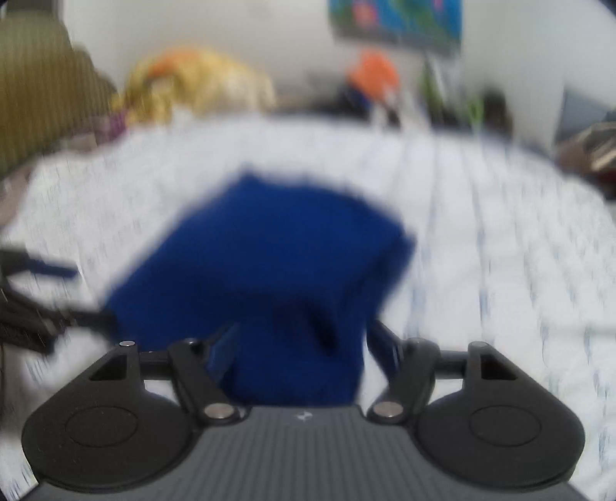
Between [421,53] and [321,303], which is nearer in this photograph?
[321,303]

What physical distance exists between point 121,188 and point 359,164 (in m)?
0.435

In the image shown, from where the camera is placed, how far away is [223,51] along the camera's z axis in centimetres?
177.5

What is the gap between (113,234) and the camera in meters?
0.326

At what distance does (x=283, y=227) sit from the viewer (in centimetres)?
28.4

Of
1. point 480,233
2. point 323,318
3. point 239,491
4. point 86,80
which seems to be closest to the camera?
point 239,491

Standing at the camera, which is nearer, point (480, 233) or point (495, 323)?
point (495, 323)

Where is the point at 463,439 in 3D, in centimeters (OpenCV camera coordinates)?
(3.3, 3.6, 4.3)

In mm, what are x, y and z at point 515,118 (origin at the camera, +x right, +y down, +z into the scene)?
(2012, -1329, 1919)

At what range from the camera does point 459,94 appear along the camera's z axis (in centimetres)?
193.6

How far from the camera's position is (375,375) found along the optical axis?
0.615ft

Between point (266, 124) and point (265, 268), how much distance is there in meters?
0.634

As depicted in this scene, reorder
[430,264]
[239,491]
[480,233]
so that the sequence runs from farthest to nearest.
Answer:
[480,233] → [430,264] → [239,491]

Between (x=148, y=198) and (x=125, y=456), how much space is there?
17.32 inches

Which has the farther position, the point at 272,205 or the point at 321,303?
the point at 272,205

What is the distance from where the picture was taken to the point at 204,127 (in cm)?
71.9

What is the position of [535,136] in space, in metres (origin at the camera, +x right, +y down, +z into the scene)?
(2.045, -1.076, 1.730)

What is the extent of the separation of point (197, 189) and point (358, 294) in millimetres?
316

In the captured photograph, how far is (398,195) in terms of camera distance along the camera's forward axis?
0.404 m

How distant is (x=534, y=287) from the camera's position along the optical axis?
24.9 cm

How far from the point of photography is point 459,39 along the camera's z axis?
1.769 meters

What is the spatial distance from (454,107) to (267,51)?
162.5 cm

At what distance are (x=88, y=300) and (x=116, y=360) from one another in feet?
0.764
